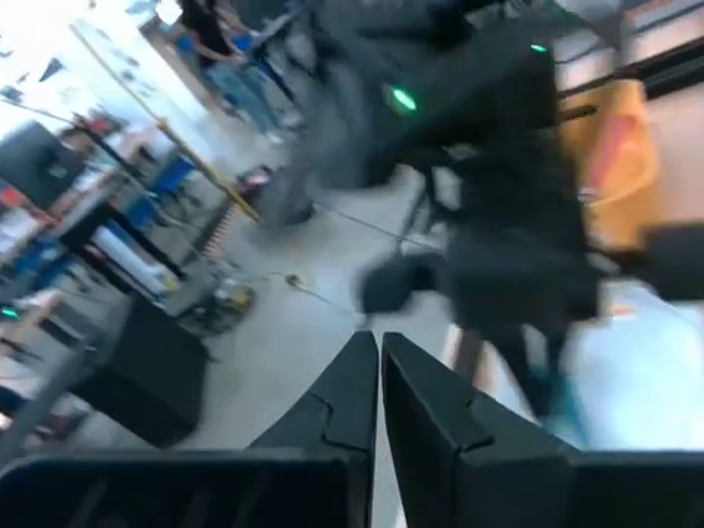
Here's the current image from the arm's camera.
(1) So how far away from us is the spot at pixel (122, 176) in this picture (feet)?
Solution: Approx. 9.9 ft
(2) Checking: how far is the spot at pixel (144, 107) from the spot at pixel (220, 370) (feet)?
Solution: Approx. 11.4 ft
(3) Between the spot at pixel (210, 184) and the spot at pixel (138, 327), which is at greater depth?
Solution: The spot at pixel (210, 184)
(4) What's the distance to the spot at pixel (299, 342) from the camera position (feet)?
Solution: Approx. 7.5 ft
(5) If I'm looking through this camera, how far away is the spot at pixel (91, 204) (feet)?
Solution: Approx. 9.4 ft
